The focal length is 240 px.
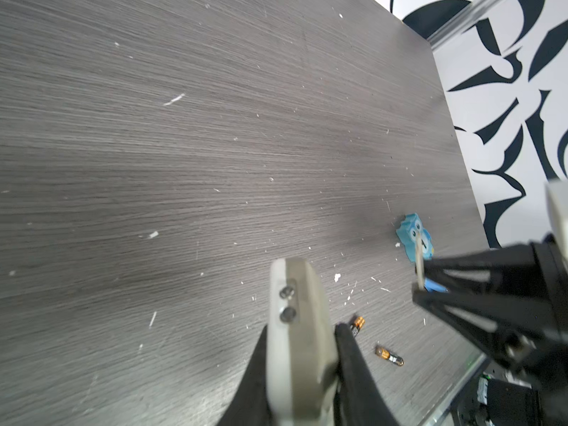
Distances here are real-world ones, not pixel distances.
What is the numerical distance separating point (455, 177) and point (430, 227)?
0.204 m

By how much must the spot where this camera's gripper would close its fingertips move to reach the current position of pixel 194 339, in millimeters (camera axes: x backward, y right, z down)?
(-101, -76, 45)

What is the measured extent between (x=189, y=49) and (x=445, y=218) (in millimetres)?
502

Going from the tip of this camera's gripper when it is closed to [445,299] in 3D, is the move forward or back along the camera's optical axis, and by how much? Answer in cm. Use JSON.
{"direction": "forward", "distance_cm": 7.6}

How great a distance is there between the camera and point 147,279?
18.9 centimetres

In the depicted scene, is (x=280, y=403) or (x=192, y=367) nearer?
(x=280, y=403)

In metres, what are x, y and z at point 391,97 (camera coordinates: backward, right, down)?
(-0.446, 0.213, -0.213)

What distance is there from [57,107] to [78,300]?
127 millimetres

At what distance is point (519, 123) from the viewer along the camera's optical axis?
0.527 m

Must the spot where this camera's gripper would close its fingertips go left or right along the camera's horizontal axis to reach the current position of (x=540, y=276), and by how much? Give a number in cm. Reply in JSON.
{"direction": "right", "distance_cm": 16.9}

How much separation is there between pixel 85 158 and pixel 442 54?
87.6cm

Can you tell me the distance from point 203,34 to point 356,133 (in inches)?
9.17

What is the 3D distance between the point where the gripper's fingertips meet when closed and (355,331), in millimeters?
204

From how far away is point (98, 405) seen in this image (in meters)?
0.164

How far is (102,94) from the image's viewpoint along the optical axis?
0.197 metres

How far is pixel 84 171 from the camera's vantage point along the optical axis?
0.599 feet

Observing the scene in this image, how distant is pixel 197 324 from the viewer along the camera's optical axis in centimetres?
19.9

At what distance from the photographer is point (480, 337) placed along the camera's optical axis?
0.172m

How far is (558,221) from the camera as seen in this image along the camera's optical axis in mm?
108

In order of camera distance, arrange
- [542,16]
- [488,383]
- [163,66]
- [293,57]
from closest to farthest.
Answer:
[163,66] < [293,57] < [488,383] < [542,16]

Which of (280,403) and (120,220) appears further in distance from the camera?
(120,220)

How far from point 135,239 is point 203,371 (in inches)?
4.28

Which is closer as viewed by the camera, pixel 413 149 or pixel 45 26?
pixel 45 26

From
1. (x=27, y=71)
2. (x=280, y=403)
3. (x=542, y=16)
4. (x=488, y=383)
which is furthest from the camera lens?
(x=542, y=16)

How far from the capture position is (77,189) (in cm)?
17.9

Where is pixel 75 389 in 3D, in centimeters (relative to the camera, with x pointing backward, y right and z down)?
(-16.0, -12.5, 9.9)

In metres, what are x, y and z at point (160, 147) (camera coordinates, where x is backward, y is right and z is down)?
(-0.212, -0.104, -0.053)
